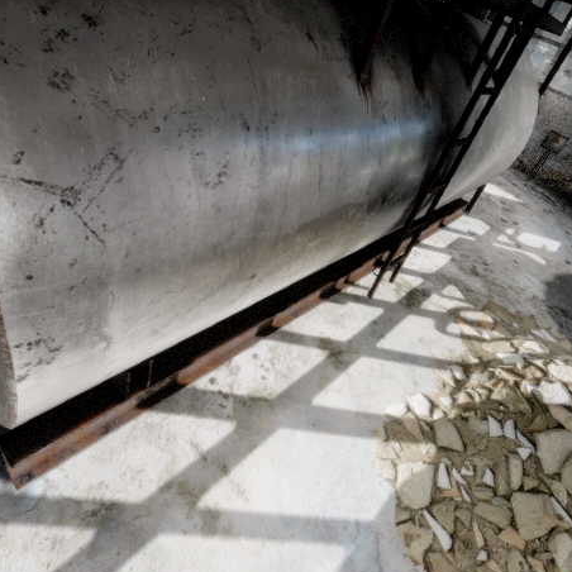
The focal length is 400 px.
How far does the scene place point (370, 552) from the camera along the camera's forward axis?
3.59 m

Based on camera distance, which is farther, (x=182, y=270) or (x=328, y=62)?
(x=328, y=62)

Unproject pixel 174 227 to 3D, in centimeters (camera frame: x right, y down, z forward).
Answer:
(-59, -33, 220)

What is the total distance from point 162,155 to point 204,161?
0.25m

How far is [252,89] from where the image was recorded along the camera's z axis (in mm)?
2323

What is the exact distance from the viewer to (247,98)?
2301 millimetres

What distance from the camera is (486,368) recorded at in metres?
5.26

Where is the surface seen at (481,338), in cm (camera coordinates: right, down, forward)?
(296, 77, 596)

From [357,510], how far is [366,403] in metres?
1.12

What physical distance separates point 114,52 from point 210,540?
339cm

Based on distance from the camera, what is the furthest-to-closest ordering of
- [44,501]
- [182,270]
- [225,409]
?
[225,409], [44,501], [182,270]

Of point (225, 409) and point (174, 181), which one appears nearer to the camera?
point (174, 181)

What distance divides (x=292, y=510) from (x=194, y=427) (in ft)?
3.73

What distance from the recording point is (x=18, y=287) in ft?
5.83

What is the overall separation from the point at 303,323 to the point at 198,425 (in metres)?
1.84

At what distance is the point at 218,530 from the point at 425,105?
4.25 m

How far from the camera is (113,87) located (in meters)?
1.79

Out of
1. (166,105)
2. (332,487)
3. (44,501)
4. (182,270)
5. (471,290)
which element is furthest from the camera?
(471,290)

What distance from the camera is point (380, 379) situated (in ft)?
16.2

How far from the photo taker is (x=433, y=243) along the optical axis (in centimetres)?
774

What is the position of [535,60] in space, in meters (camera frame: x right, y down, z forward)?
(20.28, -18.32, 29.50)

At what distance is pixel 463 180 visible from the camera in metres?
5.78

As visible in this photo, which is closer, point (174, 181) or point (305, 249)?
point (174, 181)
